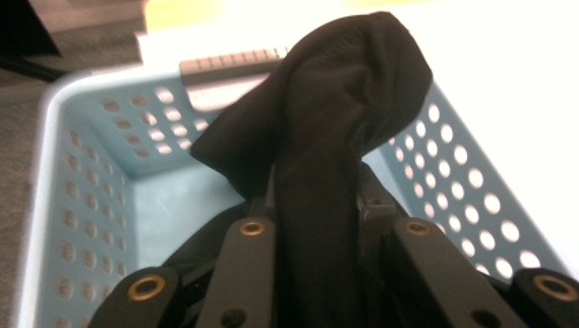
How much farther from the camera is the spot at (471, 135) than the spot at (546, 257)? 2.5 centimetres
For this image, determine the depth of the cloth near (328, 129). 8.6 centimetres
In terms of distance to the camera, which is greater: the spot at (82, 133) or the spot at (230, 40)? the spot at (230, 40)
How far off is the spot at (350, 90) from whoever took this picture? 9.0 centimetres
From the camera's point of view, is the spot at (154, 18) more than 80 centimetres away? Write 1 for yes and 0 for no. 0
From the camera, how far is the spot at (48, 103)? 14.5 centimetres
